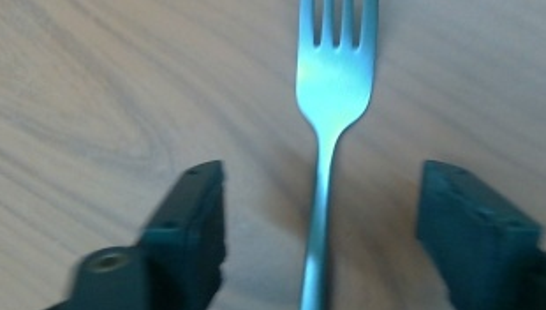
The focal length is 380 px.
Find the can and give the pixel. not visible
